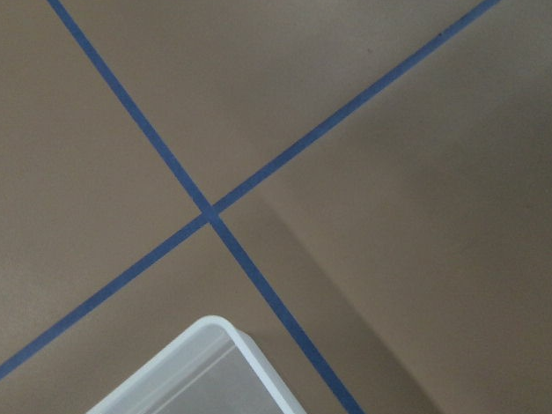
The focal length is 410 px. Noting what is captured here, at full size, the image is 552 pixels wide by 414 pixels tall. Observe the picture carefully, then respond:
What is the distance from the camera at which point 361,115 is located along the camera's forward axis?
365 mm

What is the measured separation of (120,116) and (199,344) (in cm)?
23.5

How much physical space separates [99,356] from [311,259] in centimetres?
18.7

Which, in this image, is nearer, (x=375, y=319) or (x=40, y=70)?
(x=375, y=319)

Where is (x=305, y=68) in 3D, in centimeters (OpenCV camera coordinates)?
(2.8, -12.9, 38.3)

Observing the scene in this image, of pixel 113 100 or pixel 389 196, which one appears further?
pixel 113 100

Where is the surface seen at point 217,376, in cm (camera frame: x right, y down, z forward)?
(-4.5, 13.0, 31.3)

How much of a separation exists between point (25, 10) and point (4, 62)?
0.063 m

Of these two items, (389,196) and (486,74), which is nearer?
(389,196)

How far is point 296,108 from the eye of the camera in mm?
372

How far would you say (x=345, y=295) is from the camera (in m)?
0.324

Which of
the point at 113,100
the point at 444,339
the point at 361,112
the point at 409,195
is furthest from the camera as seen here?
the point at 113,100

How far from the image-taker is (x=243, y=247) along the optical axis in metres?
0.341

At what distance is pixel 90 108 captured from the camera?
0.390 metres

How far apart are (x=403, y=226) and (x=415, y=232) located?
10mm

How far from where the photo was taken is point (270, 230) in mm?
344

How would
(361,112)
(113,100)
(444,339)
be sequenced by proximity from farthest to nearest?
(113,100)
(361,112)
(444,339)

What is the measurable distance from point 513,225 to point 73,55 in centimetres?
43.4

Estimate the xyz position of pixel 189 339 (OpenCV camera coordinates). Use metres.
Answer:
(-0.049, 0.075, 0.232)

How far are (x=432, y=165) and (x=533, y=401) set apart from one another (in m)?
0.192

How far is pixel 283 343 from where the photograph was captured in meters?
0.317

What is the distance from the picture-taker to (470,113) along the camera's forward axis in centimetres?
35.7

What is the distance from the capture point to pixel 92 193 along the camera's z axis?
0.366 meters
